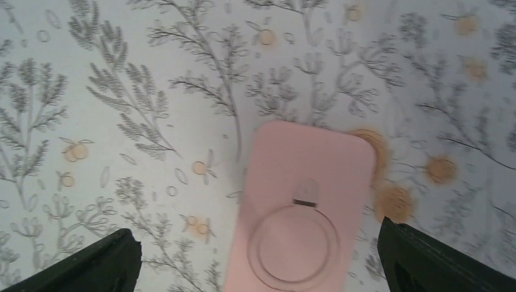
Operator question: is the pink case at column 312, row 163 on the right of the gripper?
yes
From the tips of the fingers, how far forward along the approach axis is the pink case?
7.6 centimetres
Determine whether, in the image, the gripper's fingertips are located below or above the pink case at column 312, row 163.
below
